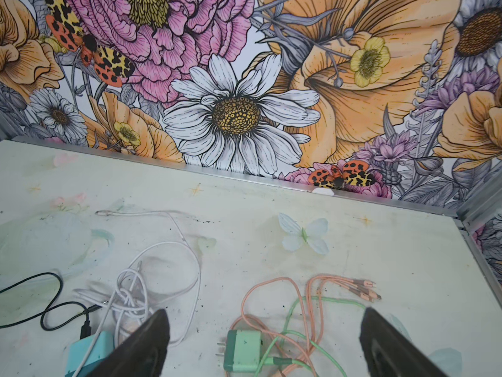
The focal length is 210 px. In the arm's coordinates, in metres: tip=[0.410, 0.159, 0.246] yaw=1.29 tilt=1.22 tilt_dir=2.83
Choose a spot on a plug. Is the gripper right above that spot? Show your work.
Plug: pixel (244, 346)
Spot straight below the gripper: (253, 376)
Gap right in the picture: about -0.014 m
Gap up in the picture: about 0.025 m
Picture right, in the arm's axes = (cos(yaw), sin(yaw)) = (cos(1.29), sin(1.29)) = (0.277, 0.961)
Picture up, in the arm's axes = (-sin(yaw), cos(yaw)) = (-0.961, 0.277)
Move = gap right * picture right + gap up * picture up = -0.014 * (0.277, 0.961) + 0.025 * (-0.961, 0.277) = (-0.028, -0.007) m
New position = tip + move = (0.410, 0.159) + (-0.028, -0.007) = (0.382, 0.152) m
Distance to move = sqrt((-0.028)^2 + (-0.007)^2) = 0.029 m
Lined up (within 0.02 m)? 0.029 >= 0.02, so no
